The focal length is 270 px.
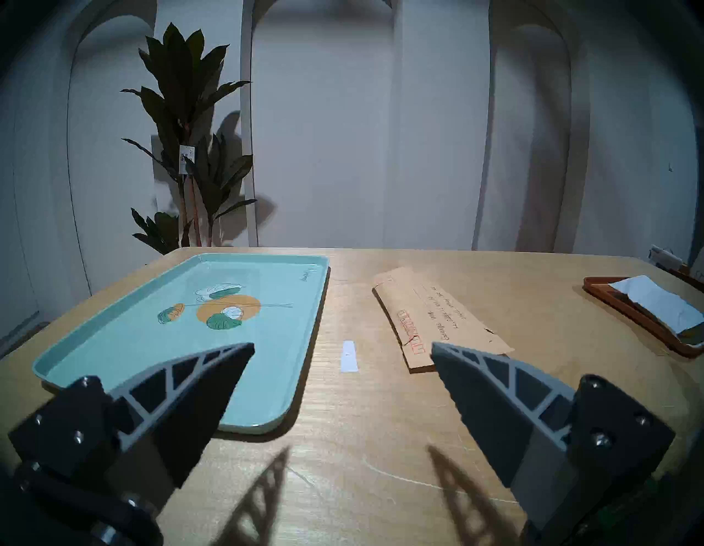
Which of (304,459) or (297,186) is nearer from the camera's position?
(304,459)

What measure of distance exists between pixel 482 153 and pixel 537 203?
0.670 metres

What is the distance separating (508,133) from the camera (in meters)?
1.544

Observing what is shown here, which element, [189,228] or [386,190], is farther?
[386,190]

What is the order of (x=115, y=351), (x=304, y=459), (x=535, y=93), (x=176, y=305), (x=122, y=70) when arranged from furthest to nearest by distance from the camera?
(x=535, y=93)
(x=122, y=70)
(x=176, y=305)
(x=115, y=351)
(x=304, y=459)

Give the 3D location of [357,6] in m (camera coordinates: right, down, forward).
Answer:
(0.055, -1.476, 1.244)

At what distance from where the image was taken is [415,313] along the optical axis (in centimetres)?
27.1

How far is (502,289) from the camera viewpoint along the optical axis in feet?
1.262

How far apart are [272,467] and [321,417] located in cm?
4.6

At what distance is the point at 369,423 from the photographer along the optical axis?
0.563ft

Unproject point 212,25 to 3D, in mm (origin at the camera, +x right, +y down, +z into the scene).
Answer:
(-666, -1215, 1061)

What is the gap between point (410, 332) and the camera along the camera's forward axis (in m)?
0.245

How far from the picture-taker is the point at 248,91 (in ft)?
4.343

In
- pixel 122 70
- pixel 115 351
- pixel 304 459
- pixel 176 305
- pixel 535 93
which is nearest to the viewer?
pixel 304 459

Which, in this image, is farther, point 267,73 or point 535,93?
point 535,93

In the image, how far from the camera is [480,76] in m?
1.261

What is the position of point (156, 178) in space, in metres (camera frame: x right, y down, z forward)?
(-1.016, -0.496, 1.296)

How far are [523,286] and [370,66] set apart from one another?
59.68 inches

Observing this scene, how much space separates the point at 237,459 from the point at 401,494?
0.096 meters

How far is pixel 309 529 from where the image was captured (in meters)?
0.109

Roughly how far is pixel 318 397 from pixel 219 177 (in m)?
1.318

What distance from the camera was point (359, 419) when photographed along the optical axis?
0.575 feet

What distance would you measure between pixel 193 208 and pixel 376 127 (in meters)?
1.067
